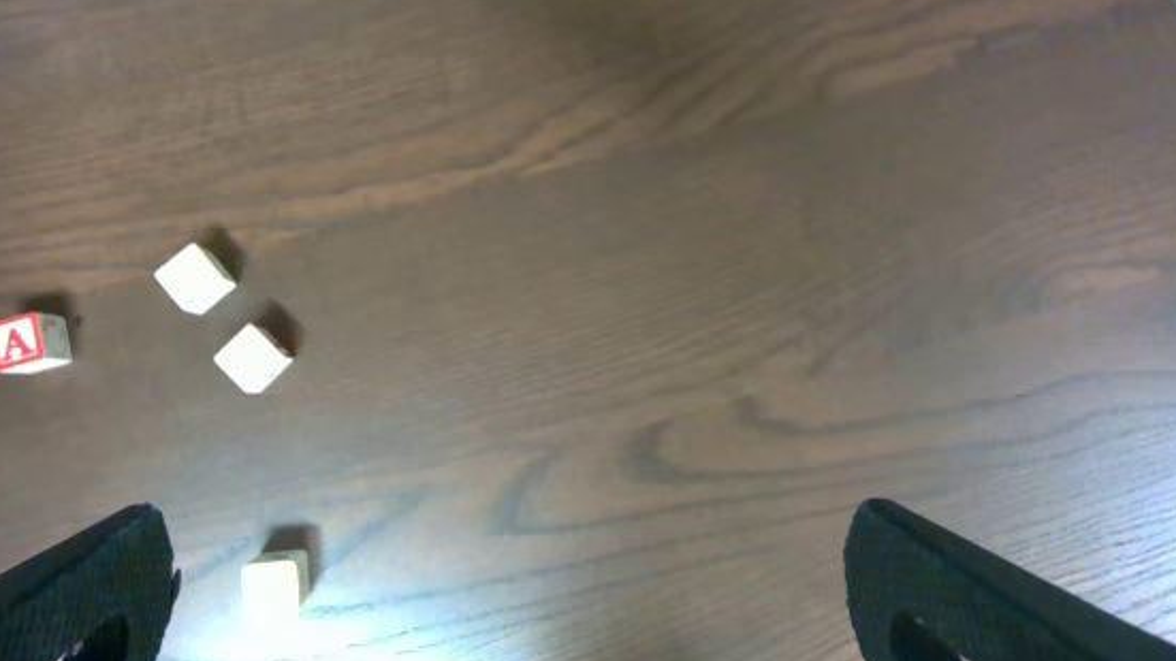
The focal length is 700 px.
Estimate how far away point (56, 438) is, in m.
0.433
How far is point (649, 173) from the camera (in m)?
0.469
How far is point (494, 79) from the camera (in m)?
0.473
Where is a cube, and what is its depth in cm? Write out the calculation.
Location: (26, 337)
Edges: (23, 313), (35, 372)
Size in pixels = √((35 - 23)² + (372 - 313)²) = 60 px
Physical size ≈ 3.6 cm
Depth = focal length · physical size / size in pixels = 700 · 3.6 / 60 = 42.0 cm
